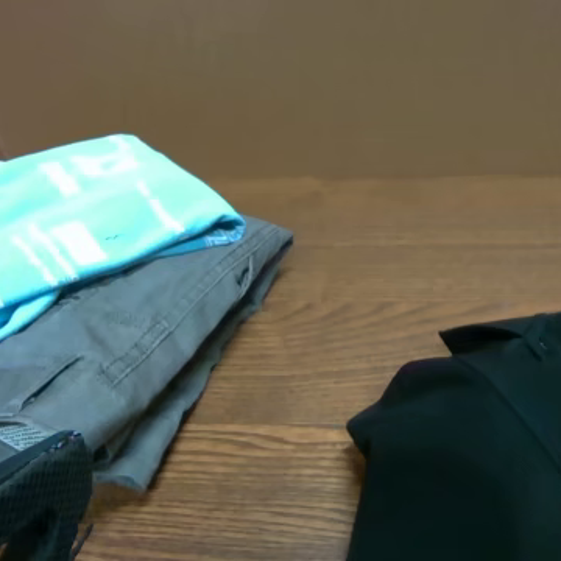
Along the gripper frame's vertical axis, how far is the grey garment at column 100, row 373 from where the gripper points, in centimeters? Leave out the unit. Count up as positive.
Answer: -7.4
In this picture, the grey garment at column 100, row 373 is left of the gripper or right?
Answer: left
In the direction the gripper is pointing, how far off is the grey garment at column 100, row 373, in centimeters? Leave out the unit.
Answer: 12.7
